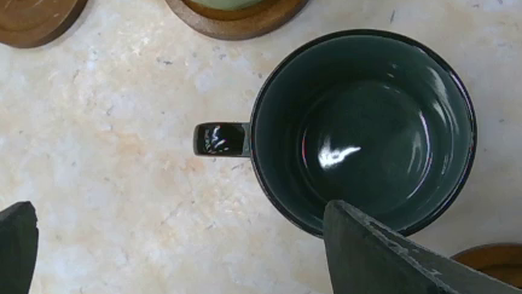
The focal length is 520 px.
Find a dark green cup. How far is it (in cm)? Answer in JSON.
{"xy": [364, 126], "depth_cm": 28.9}
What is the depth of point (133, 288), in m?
0.349
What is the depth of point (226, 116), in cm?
33.6
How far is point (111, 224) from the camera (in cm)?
35.8
